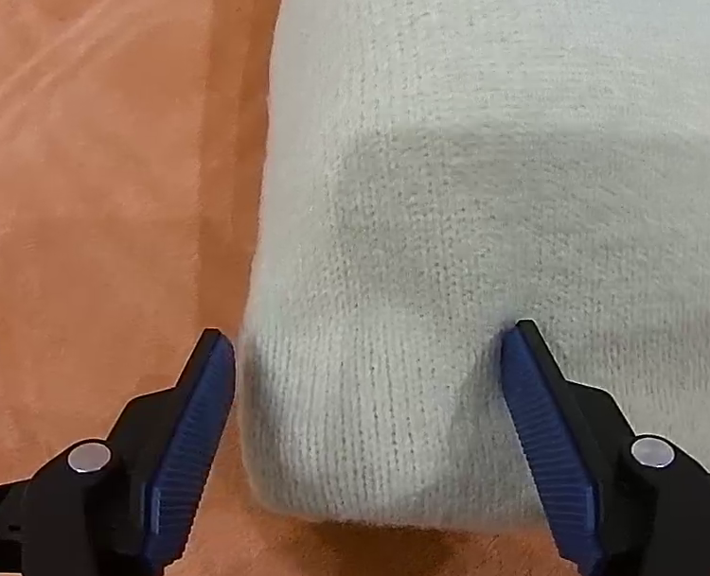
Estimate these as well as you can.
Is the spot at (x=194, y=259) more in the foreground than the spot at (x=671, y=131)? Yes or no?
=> no
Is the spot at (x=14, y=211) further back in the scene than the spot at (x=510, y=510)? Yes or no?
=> yes
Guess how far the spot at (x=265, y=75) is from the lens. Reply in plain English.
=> 195mm or so.
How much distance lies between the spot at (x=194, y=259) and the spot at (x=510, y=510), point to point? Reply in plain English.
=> Roughly 114mm.
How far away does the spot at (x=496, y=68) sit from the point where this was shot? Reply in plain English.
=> Depth: 113mm.
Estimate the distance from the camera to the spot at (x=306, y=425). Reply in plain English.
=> The spot at (x=306, y=425) sits about 112mm away.
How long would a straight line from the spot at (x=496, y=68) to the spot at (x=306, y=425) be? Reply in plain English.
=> My estimate is 82mm.
